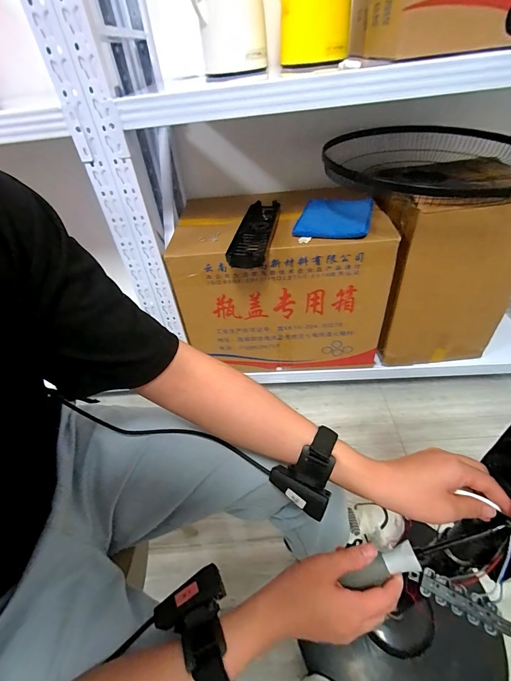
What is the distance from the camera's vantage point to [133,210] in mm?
721

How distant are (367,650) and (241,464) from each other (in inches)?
23.21

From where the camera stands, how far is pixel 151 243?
0.778m

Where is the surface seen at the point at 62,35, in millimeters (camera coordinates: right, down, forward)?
(-332, -524, 522)

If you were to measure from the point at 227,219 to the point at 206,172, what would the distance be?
268 millimetres

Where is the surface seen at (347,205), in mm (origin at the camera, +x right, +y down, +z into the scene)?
(244, -361, 853)

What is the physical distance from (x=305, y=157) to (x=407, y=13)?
45.1 cm

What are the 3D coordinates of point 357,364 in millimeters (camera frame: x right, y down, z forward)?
(329, 77, 1067)

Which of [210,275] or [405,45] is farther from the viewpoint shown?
[210,275]

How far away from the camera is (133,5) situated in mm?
801

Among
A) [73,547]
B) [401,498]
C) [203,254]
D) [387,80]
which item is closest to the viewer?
[401,498]

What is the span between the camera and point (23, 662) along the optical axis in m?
0.305

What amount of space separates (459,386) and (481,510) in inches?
38.43

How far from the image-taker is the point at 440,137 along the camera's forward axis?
0.929 m

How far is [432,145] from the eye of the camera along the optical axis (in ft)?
3.013

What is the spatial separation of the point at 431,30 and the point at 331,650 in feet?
3.908

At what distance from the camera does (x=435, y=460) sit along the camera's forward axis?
1.073 feet

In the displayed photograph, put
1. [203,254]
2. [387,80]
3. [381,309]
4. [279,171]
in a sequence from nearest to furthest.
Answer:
[387,80]
[203,254]
[381,309]
[279,171]

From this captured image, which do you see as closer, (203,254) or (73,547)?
(73,547)

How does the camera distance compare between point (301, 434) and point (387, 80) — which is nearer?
point (301, 434)

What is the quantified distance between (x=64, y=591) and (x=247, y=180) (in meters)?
1.091

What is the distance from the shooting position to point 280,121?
890 mm

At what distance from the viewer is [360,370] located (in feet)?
3.549
